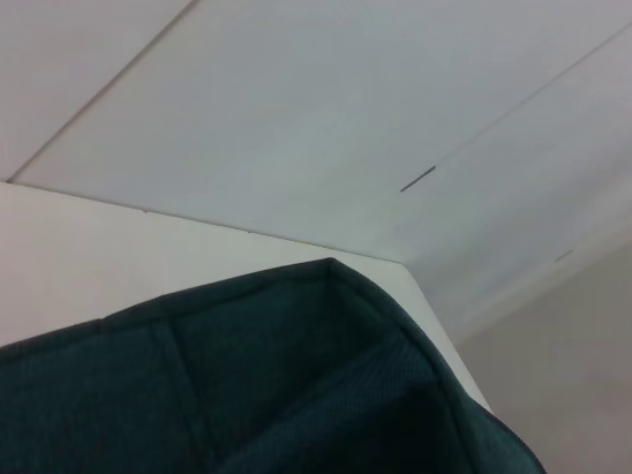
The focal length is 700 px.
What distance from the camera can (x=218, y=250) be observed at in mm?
565

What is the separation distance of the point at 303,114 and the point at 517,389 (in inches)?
54.08

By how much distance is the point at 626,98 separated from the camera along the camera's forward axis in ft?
2.500

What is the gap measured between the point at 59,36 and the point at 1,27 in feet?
0.089

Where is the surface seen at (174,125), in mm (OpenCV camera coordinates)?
(-88, -70, 440)

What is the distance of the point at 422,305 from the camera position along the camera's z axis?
0.892m

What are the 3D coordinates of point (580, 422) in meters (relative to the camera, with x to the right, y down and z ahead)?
(0.609, 0.428, 1.632)

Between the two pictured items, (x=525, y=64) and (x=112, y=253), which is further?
(x=525, y=64)

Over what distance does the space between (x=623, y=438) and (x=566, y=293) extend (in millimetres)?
343

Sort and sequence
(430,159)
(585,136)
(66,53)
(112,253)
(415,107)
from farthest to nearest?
(585,136)
(430,159)
(415,107)
(112,253)
(66,53)

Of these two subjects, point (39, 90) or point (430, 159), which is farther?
point (430, 159)

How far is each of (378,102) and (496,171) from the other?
0.962 feet

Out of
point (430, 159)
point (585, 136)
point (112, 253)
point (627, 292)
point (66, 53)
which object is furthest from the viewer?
point (627, 292)

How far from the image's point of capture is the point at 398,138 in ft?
1.955

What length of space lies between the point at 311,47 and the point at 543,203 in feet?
2.076

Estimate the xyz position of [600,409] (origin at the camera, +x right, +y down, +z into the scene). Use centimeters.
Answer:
(64.8, 39.5, 161.4)

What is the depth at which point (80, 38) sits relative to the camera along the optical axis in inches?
13.62

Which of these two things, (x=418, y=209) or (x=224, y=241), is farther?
(x=418, y=209)

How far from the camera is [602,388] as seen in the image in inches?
63.50

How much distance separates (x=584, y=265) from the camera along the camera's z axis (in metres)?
1.586

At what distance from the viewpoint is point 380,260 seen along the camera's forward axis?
0.861 meters

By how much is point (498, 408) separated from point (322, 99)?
1396mm

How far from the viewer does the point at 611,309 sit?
1.614 m
